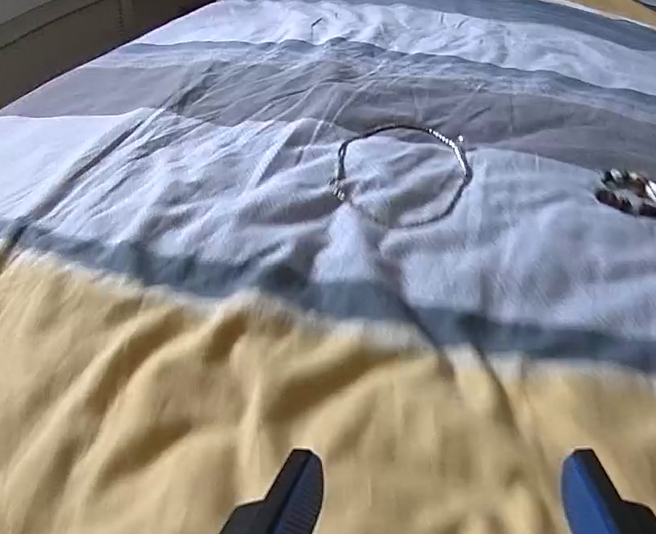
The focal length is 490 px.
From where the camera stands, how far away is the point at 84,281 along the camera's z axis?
0.271 m

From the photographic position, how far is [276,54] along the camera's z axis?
58.4 cm

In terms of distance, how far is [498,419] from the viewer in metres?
0.191

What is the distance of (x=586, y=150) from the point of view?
1.223 ft

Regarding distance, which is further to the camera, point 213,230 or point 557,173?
point 557,173

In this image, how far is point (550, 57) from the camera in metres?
0.601

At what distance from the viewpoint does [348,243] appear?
0.926 feet

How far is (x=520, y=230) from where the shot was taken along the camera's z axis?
28.8 cm

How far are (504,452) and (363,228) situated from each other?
158 millimetres

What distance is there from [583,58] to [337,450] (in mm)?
674

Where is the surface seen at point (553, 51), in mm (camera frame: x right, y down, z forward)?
(311, -331, 626)

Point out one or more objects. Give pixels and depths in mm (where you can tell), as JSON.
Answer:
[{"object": "striped bed", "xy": [371, 110], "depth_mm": 428}, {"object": "thin necklace", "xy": [403, 178]}, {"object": "beaded bracelet", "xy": [637, 192]}]

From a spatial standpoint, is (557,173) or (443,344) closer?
(443,344)

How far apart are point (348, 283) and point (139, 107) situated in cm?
35.4

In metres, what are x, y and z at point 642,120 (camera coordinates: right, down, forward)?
(0.327, -0.171, 0.437)

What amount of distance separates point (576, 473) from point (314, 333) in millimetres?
155

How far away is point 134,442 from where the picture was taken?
199mm

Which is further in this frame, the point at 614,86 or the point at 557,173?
the point at 614,86
